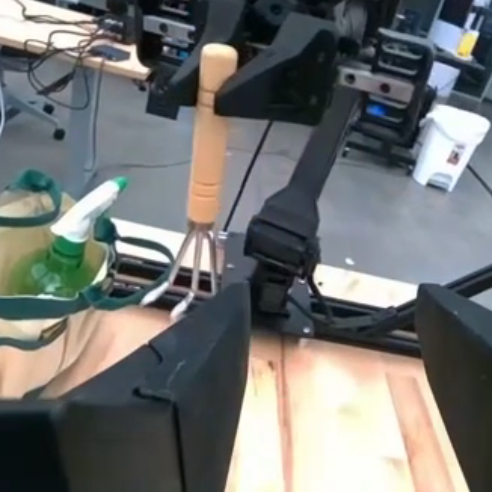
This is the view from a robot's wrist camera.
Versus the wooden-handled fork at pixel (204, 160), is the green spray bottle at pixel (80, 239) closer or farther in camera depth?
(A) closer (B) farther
(B)
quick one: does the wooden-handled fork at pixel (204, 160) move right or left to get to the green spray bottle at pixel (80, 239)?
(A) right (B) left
(B)
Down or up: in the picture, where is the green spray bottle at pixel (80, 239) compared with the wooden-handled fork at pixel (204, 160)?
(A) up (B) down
(B)
